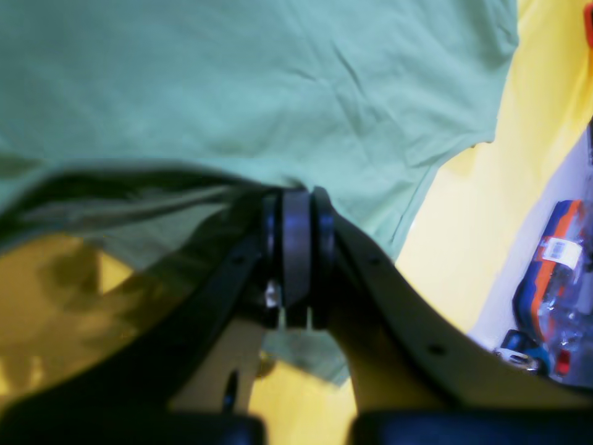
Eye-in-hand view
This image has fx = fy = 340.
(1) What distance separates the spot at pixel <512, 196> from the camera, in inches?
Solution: 15.6 inches
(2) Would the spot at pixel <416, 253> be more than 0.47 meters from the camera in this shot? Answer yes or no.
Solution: no
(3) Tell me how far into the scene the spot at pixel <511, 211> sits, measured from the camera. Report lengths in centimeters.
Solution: 40.2 centimeters
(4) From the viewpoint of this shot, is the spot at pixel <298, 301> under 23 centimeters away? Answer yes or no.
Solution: yes
